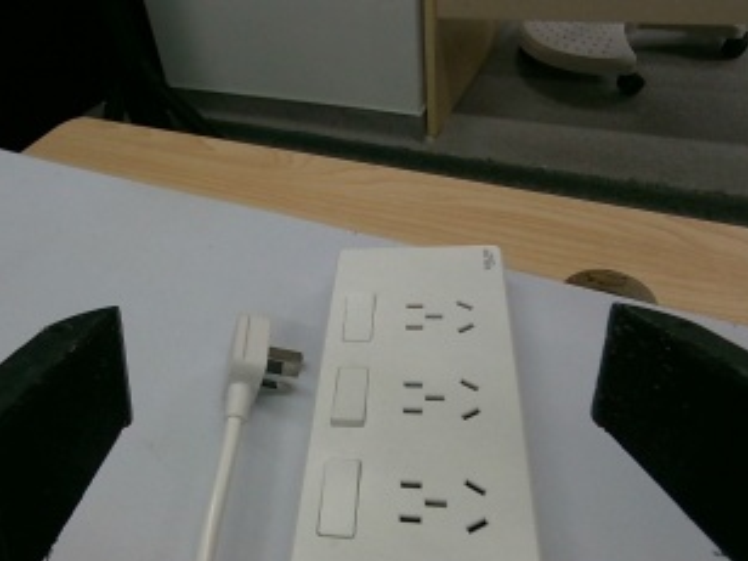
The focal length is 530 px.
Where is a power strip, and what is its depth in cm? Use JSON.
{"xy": [416, 503], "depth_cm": 19.3}
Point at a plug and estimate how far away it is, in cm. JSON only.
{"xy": [263, 363], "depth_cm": 24.0}
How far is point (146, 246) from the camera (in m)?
0.366
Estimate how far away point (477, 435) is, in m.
0.206
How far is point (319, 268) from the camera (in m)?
0.321
